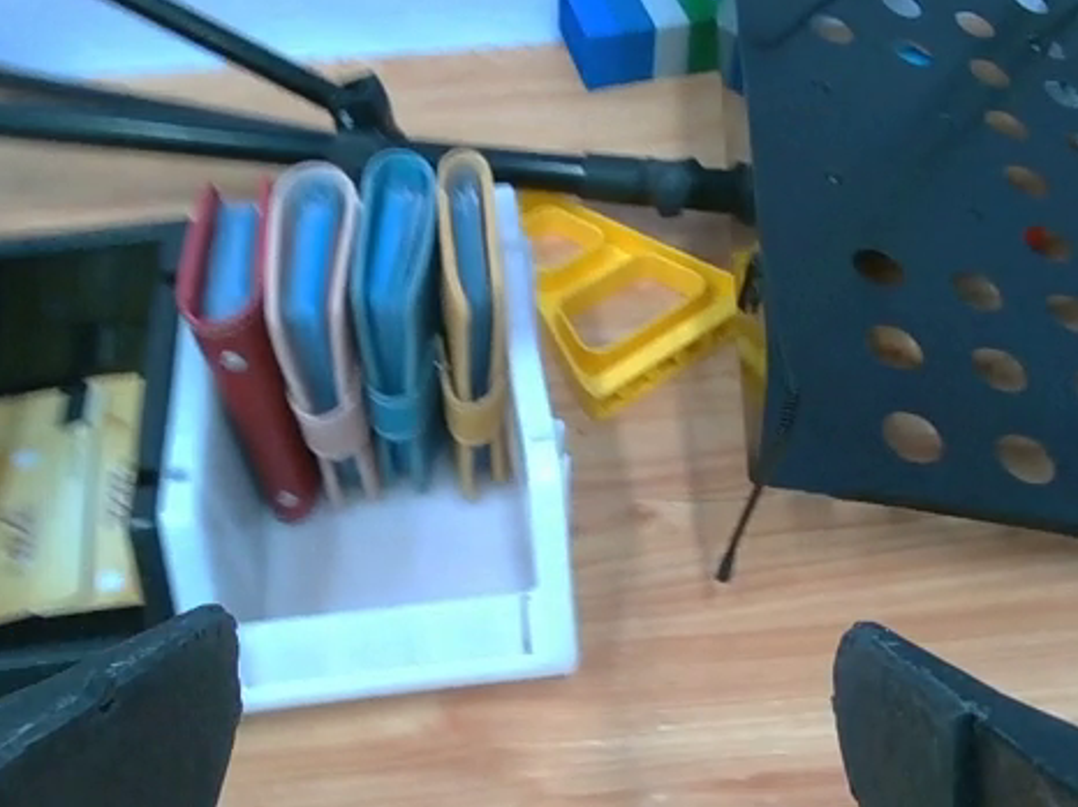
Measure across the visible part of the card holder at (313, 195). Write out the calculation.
Physical size ≈ 11.6 cm
Edge pixels: (305, 165), (330, 495)
Apparent size = √((330 - 305)² + (495 - 165)²) = 331 px
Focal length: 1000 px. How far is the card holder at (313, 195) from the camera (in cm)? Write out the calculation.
Depth = focal length × physical size / apparent size = 1000 × 11.6 / 331 = 35.0 cm
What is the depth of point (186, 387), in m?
0.319
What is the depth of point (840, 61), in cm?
46.4
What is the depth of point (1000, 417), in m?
0.353
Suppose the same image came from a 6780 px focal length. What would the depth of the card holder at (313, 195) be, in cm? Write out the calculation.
Depth = focal length × physical size / apparent size = 6780 × 11.6 / 331 = 237.6 cm
